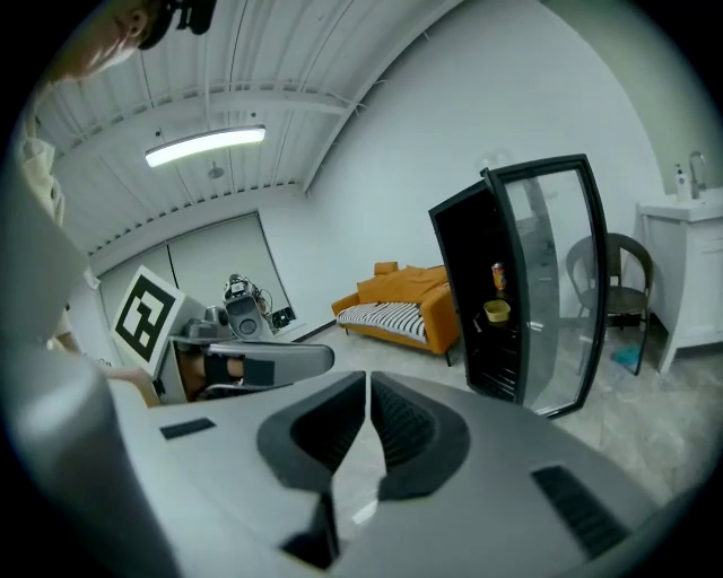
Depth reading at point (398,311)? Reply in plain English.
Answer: Point (398,311) is at a depth of 1.59m.
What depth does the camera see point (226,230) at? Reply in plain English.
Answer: The z-distance from the camera to point (226,230) is 2.45m.
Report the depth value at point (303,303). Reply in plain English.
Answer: From the lens, point (303,303) is about 2.99m away.
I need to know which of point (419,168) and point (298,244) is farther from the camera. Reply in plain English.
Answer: Comparing point (419,168) with point (298,244), the object at greater depth is point (298,244).
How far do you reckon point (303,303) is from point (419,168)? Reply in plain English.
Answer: The distance of point (303,303) from point (419,168) is about 2.69m.
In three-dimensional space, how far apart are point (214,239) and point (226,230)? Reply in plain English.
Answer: Point (214,239) and point (226,230) sit about 0.27m from each other.
